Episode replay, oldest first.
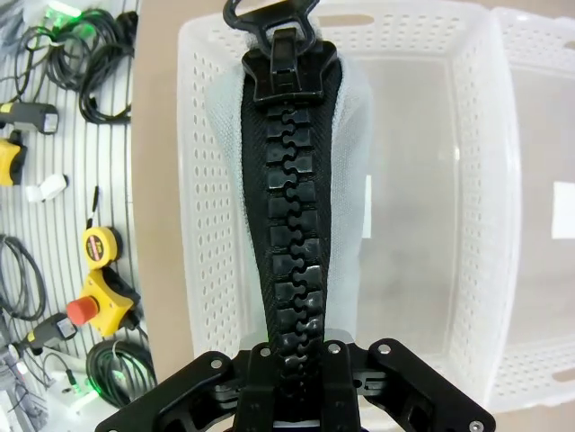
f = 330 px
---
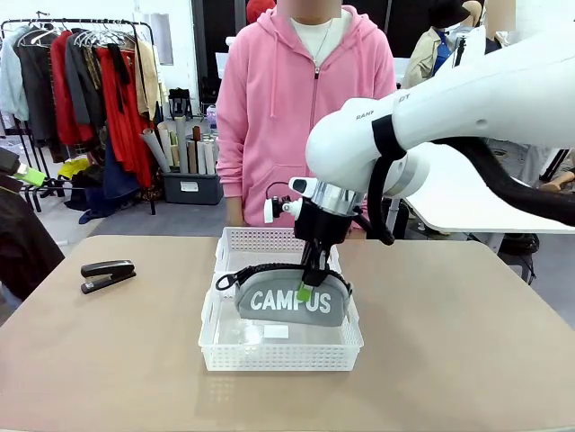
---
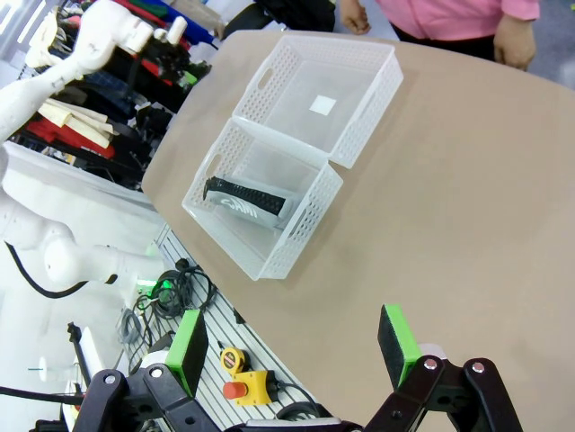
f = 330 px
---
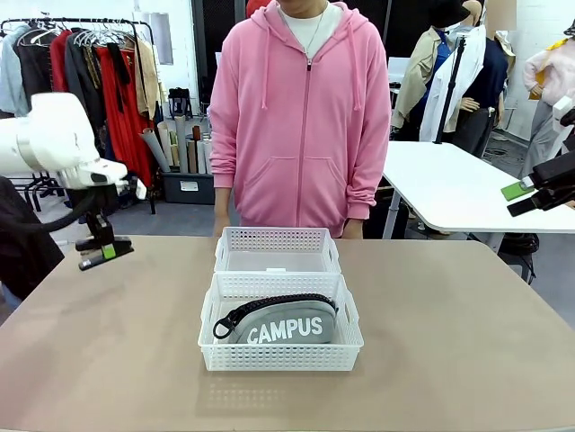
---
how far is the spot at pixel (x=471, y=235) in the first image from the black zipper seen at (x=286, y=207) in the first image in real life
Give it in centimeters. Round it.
19 centimetres.

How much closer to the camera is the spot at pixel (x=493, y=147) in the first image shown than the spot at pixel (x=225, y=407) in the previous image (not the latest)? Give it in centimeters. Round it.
52 centimetres.

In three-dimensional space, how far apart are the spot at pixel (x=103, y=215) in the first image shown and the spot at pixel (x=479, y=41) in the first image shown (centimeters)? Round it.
53 centimetres.

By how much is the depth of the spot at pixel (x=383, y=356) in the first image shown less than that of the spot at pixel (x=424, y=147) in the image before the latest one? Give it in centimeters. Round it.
35 centimetres.

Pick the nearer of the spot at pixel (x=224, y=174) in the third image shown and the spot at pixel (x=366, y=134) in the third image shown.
The spot at pixel (x=366, y=134) in the third image shown.

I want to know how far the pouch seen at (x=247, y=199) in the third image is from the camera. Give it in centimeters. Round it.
51 centimetres.

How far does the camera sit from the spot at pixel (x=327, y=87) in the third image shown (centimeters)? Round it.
61 centimetres.

